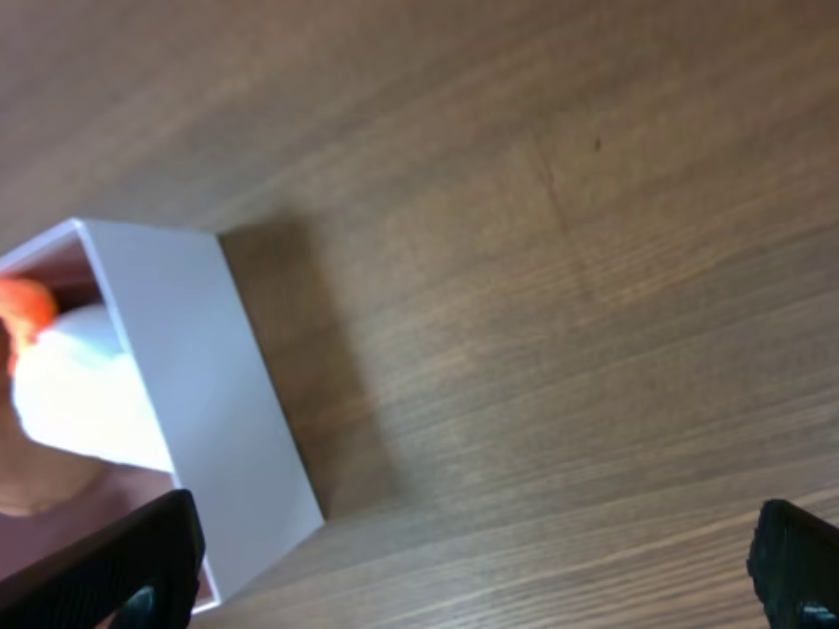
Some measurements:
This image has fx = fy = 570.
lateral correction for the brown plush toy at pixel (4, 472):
left
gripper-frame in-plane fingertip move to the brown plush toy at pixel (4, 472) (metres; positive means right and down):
(-0.256, 0.130)
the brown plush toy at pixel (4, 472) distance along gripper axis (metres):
0.162
